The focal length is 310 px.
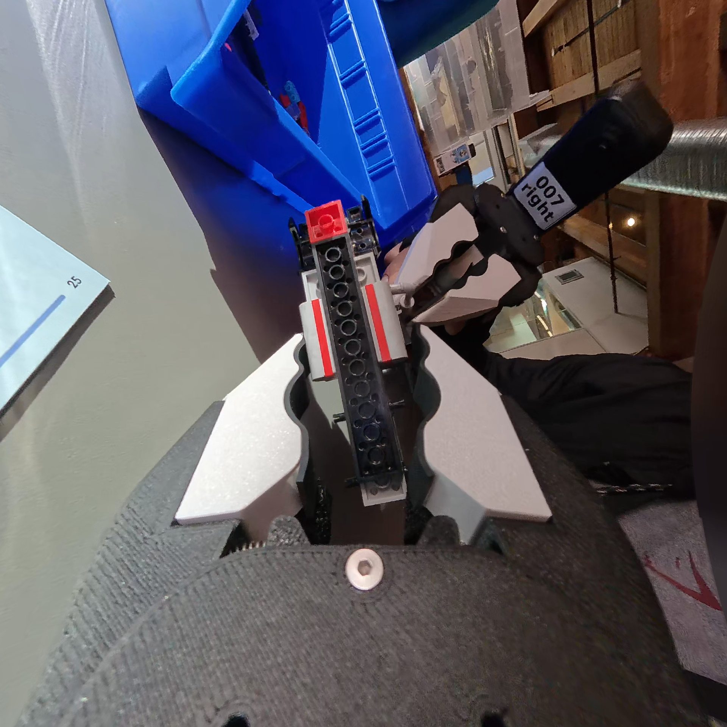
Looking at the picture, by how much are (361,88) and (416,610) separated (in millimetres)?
381

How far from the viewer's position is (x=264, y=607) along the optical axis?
0.046 metres

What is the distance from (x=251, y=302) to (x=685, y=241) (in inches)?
182.87

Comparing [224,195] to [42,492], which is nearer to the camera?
[42,492]

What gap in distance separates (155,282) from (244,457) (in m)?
0.087

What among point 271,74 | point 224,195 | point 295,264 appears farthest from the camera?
point 271,74

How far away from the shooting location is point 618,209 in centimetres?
442.7

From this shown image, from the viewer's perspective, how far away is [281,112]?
0.478ft

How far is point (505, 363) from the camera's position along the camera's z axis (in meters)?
0.452

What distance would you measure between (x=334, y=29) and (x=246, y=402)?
382 mm

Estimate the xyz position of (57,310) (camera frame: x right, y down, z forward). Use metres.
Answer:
(-0.087, -0.015, 0.087)

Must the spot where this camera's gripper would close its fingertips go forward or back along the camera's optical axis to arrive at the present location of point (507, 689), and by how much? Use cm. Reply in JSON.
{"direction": "back", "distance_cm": 11.3}

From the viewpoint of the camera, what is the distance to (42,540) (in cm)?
7.2

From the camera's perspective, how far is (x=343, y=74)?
0.945 feet

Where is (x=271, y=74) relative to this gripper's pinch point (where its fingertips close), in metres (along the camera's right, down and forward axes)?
(-0.083, -0.244, 0.122)

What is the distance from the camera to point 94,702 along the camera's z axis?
0.038 metres

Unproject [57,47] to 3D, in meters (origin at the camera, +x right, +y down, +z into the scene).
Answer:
(-0.110, -0.114, 0.110)

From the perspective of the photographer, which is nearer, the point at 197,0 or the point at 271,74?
the point at 197,0

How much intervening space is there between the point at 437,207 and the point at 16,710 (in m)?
0.240

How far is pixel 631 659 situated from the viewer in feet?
0.145

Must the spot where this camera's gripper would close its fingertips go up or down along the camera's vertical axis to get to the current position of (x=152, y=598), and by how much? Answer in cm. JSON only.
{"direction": "down", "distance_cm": 5.5}

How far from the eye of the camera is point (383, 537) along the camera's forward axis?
0.737 ft

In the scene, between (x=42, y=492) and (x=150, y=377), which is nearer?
(x=42, y=492)

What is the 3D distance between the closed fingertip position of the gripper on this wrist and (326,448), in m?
0.082

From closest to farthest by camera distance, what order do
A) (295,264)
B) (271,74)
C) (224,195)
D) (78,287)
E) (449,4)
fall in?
(78,287)
(224,195)
(295,264)
(271,74)
(449,4)

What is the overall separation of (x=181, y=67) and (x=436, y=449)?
0.167 m

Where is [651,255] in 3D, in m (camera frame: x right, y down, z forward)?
(3.217, -1.208, 3.407)
